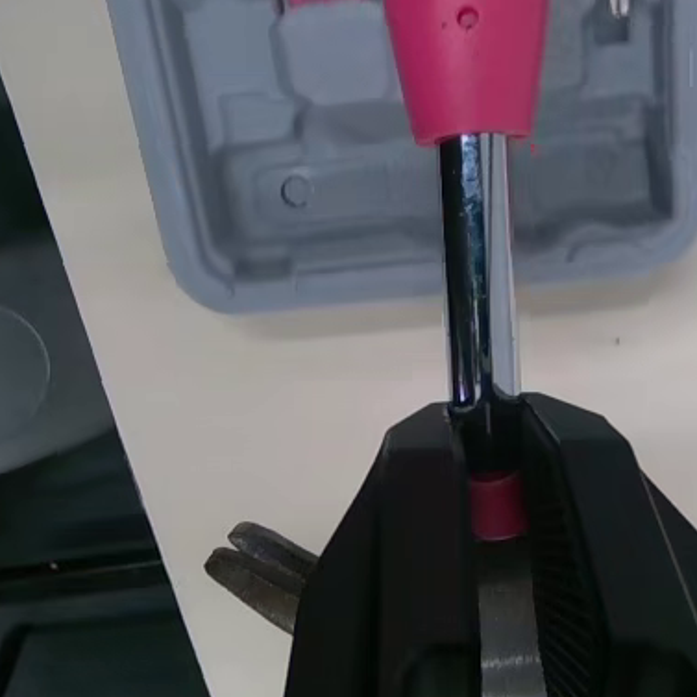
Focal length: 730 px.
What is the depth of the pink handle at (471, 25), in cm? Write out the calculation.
Physical size ≈ 2.0 cm
Edges: (391, 25), (544, 25)
Size in pixels = 544 - 391 = 153 px
Distance from the camera = focal length * physical size / size in pixels = 730 * 2.0 / 153 = 9.5 cm
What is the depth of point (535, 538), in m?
0.09
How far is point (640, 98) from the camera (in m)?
0.15
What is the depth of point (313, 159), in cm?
16.7
